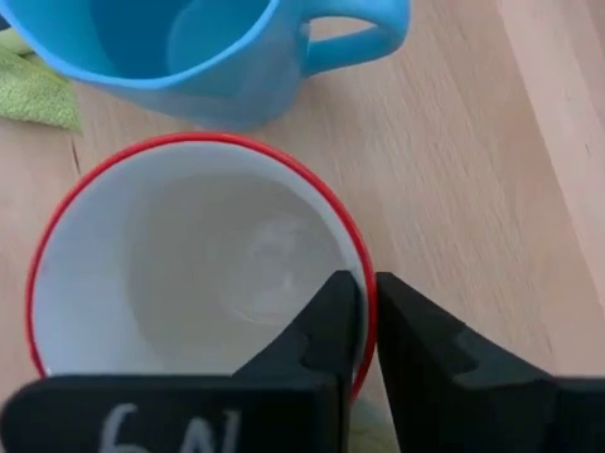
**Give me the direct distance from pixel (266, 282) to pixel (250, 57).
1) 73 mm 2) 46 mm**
1

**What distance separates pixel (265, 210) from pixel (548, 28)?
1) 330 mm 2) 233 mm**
1

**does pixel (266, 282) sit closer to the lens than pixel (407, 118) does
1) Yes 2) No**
1

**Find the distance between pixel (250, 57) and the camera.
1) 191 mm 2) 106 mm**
2

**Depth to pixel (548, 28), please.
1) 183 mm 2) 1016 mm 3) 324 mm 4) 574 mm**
3

